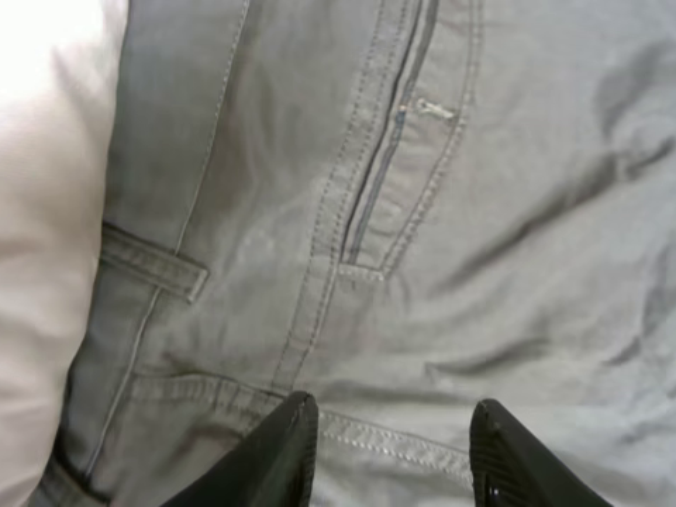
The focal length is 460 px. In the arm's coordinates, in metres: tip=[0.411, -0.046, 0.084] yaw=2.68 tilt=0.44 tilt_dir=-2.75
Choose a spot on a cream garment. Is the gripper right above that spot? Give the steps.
Cream garment: at (34, 48)
Going straight down, the gripper lands at: (324, 308)
Offset right in the picture ≈ -0.079 m
Offset up in the picture ≈ 0.082 m
Picture right, in the arm's axes = (cos(yaw), sin(yaw)) = (cos(2.68), sin(2.68)) = (-0.895, 0.445)
Picture up, in the arm's axes = (-sin(yaw), cos(yaw)) = (-0.445, -0.895)
Move = offset right × picture right + offset up × picture up = -0.079 × (-0.895, 0.445) + 0.082 × (-0.445, -0.895) = (0.034, -0.109) m
Target = tip + move = (0.411, -0.046) + (0.034, -0.109) = (0.445, -0.155) m
Distance to move = √(0.034² + (-0.109)²) = 0.114 m
Lined up (within 0.02 m)? 0.114 ≥ 0.02, so no
